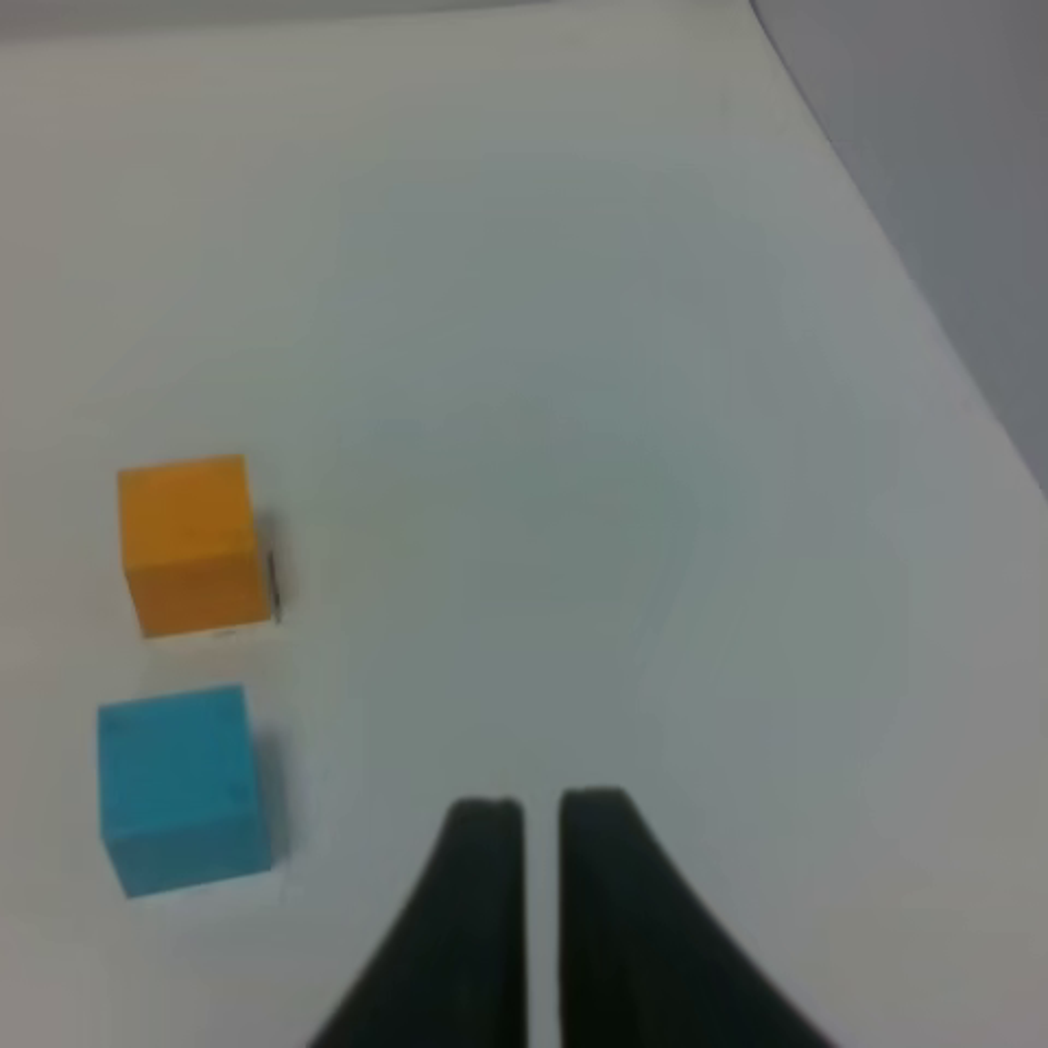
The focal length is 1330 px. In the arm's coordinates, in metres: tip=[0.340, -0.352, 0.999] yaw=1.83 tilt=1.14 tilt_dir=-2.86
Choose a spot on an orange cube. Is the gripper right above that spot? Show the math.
Orange cube: at (188, 544)
Where the gripper would land: below the picture
Gap right in the picture ~ -0.092 m
Gap up in the picture ~ 0.217 m
Picture right, in the arm's axes = (cos(yaw), sin(yaw)) = (cos(1.83), sin(1.83)) = (-0.256, 0.967)
Picture up, in the arm's axes = (-sin(yaw), cos(yaw)) = (-0.967, -0.256)
Move = gap right * picture right + gap up * picture up = -0.092 * (-0.256, 0.967) + 0.217 * (-0.967, -0.256) = (-0.186, -0.145) m
New position = tip + move = (0.340, -0.352) + (-0.186, -0.145) = (0.154, -0.497) m
Distance to move = sqrt((-0.186)**2 + (-0.145)**2) = 0.236 m
Lined up (within 0.02 m)? 0.236 >= 0.02, so no
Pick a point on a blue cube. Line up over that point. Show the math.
Blue cube: at (180, 787)
Where the gripper would land: below the picture
Gap right in the picture ~ -0.084 m
Gap up in the picture ~ 0.134 m
Picture right, in the arm's axes = (cos(yaw), sin(yaw)) = (cos(1.83), sin(1.83)) = (-0.256, 0.967)
Picture up, in the arm's axes = (-sin(yaw), cos(yaw)) = (-0.967, -0.256)
Move = gap right * picture right + gap up * picture up = -0.084 * (-0.256, 0.967) + 0.134 * (-0.967, -0.256) = (-0.108, -0.116) m
New position = tip + move = (0.340, -0.352) + (-0.108, -0.116) = (0.232, -0.468) m
Distance to move = sqrt((-0.108)**2 + (-0.116)**2) = 0.158 m
Lined up before the move (within 0.02 m)? 0.158 >= 0.02, so no
